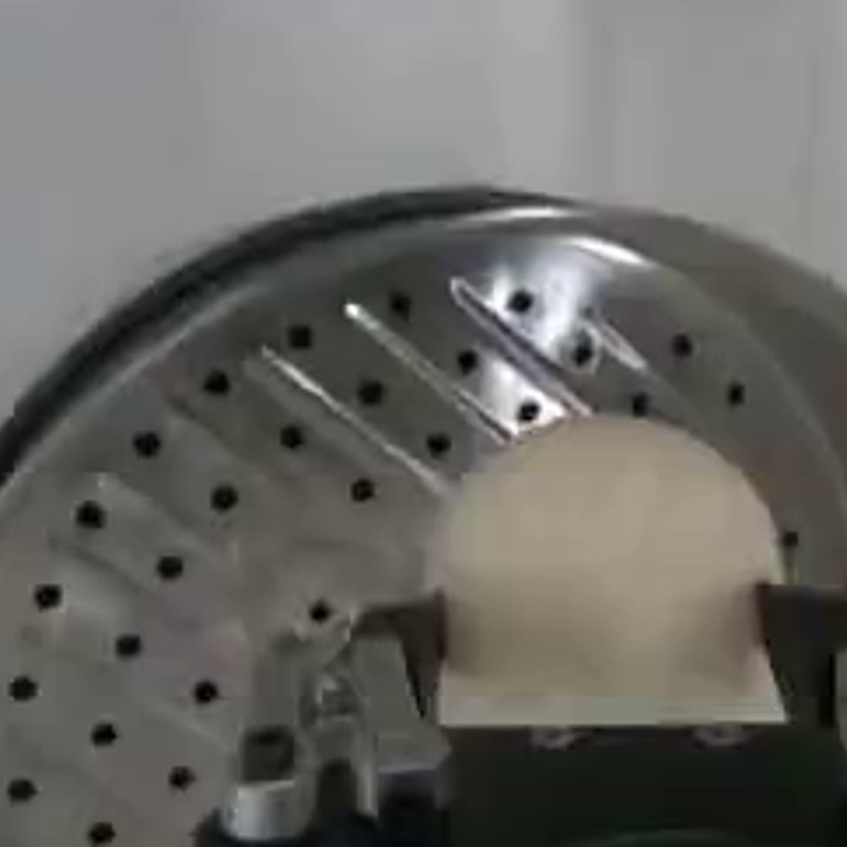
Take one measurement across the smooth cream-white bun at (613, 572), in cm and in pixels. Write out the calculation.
Actual size ≈ 6.5 cm
Edges: (428, 572), (785, 572)
Size in pixels = 785 - 428 = 357 px
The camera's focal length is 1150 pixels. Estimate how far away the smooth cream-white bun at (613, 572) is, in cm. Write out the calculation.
Depth = focal length × actual size / size in pixels = 1150 × 6.5 / 357 = 20.9 cm
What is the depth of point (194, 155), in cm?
42.6
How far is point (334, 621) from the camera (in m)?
0.318
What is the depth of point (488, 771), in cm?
12.8
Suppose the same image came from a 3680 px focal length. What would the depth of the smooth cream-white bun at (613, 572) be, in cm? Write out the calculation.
Depth = focal length × actual size / size in pixels = 3680 × 6.5 / 357 = 67.0 cm
